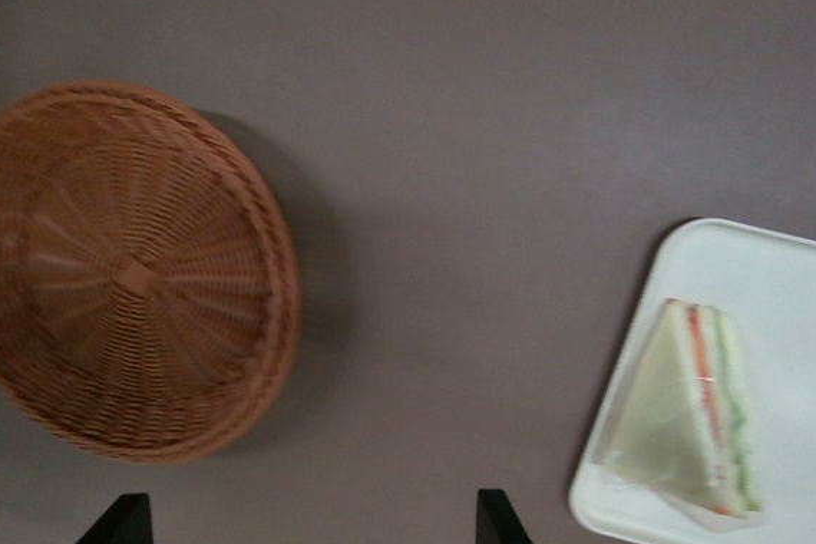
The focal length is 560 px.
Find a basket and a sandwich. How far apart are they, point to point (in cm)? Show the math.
Basket: pixel (118, 269), depth ≈ 45.7 cm
Sandwich: pixel (693, 415), depth ≈ 42.8 cm
Difference across the image ≈ 47.3 cm
Depth difference = 45.7 - 42.8 = 2.9 cm
Straight-line distance = √(difference across the image² + depth difference²) = √(47.3² + 2.9²) = 47.4 cm
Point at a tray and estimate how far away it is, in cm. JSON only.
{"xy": [783, 284], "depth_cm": 39.8}
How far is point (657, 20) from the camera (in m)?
0.370
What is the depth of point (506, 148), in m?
0.404
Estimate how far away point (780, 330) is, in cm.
40.6
